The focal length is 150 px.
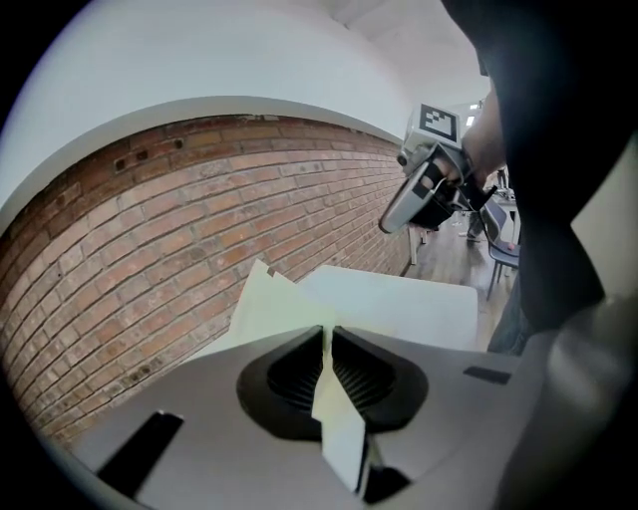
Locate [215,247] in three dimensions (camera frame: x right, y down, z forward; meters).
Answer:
(-0.336, -0.021, 0.422)

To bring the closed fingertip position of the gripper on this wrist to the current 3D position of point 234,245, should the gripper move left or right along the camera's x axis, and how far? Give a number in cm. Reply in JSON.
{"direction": "left", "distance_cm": 29.8}

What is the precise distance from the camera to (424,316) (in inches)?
11.96

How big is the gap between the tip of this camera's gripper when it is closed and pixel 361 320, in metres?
0.296

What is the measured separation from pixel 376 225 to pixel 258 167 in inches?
34.88

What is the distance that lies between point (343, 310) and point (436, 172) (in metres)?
0.387

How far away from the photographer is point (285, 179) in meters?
0.570

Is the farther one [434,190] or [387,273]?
[387,273]

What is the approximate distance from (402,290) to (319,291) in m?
0.281

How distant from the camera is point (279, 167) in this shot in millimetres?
546

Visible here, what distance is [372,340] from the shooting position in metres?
0.084

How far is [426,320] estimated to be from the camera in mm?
292

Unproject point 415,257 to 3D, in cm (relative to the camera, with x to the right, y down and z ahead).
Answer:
(117.6, 4.4, 170.8)

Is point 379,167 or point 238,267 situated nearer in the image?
point 238,267

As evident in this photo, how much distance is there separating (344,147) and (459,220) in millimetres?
3153

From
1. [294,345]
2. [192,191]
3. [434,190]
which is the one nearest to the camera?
[294,345]

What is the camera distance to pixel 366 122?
70.6cm

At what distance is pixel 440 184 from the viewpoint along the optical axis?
0.168 meters

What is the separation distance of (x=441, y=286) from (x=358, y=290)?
0.254m

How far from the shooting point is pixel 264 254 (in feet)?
1.768

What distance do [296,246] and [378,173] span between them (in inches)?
37.60

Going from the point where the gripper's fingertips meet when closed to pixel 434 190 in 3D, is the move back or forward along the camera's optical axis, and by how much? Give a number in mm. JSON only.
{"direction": "forward", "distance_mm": 46}

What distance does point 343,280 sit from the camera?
557 millimetres

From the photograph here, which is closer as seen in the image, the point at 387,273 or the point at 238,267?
the point at 238,267

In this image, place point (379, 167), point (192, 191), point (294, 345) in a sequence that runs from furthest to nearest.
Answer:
point (379, 167) > point (192, 191) > point (294, 345)

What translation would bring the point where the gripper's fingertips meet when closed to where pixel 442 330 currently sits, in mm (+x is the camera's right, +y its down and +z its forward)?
(253, 112, 143)

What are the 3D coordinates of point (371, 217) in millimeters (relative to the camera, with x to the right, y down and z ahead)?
(358, -261, 1031)
